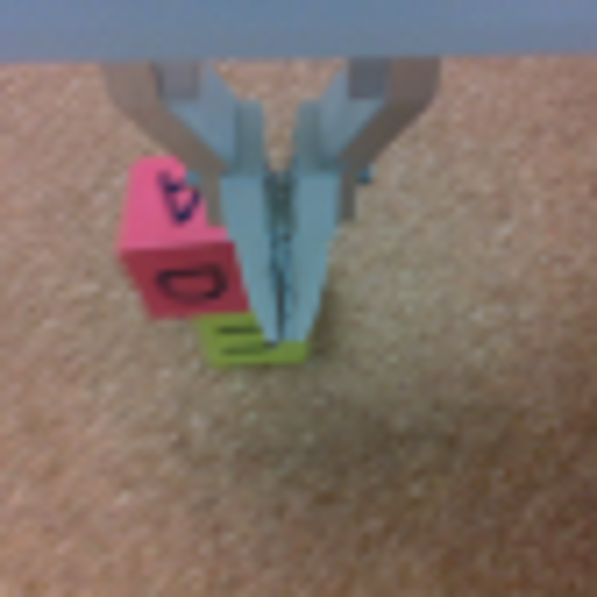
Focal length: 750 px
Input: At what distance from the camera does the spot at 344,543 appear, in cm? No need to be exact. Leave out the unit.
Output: 22
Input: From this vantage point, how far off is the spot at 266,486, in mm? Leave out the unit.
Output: 236
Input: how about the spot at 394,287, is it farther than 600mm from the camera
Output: Nope
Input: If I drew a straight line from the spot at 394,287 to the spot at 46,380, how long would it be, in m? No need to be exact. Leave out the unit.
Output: 0.13
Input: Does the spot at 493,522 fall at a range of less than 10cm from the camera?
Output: Nope
